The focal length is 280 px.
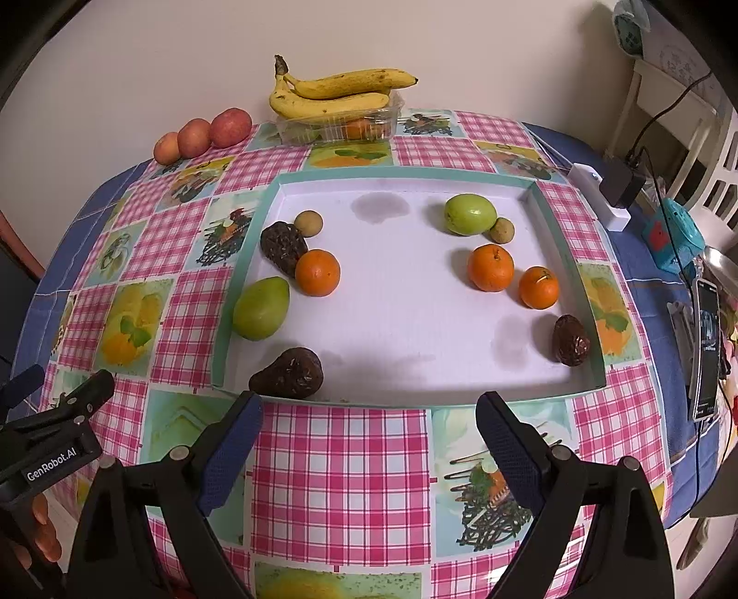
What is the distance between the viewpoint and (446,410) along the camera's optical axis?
0.601ft

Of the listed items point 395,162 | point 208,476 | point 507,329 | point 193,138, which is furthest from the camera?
point 193,138

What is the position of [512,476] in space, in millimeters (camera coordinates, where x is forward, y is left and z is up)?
(71, -46, -51)

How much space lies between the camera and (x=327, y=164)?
315 millimetres

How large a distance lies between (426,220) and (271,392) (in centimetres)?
20.4

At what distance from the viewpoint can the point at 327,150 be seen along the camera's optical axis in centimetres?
33.9

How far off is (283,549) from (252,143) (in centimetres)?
54.3

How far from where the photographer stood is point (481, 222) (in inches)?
8.84

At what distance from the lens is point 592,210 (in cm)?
26.3

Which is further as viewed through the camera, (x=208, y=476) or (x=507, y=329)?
(x=507, y=329)

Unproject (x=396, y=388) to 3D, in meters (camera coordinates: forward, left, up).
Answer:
(0.192, -0.020, -0.050)

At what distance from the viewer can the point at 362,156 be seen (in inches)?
12.70

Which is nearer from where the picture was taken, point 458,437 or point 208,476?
point 208,476

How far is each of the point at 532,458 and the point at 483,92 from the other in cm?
57.3

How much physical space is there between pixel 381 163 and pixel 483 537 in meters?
0.382

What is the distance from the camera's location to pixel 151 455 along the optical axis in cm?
16.8

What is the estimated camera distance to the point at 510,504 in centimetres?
14.5

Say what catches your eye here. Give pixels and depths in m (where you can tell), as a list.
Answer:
- dark wrinkled fruit (282, 246): 0.223 m
- clear plastic box (341, 126)
- green pear (261, 308): 0.188 m
- green apple (470, 214): 0.222 m
- orange (318, 272): 0.204 m
- small tan fruit (502, 230): 0.227 m
